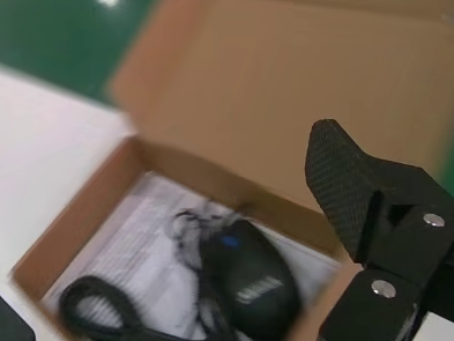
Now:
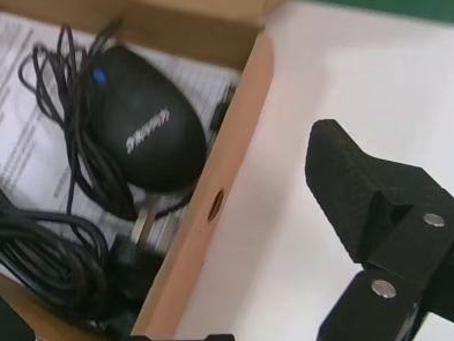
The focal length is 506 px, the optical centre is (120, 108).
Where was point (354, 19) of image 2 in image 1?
hidden
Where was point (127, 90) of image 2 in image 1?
[248, 255]
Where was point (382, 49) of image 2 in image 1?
hidden
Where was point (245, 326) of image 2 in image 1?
out of view
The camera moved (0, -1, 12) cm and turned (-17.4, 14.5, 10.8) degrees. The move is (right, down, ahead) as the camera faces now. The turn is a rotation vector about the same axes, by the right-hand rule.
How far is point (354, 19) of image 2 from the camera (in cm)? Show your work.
In image 1: hidden, so can't triangulate
Estimated depth: about 29.7 cm
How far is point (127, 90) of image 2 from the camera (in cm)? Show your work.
In image 1: (248, 255)
Lens distortion: small
Corrected for the turn = (248, 255) rotated by (17.4, -14.5, -10.8) degrees = (124, 82)
Parallax in y = 82 - 90 = -8 px, too small to triangulate
Estimated depth: about 29.2 cm
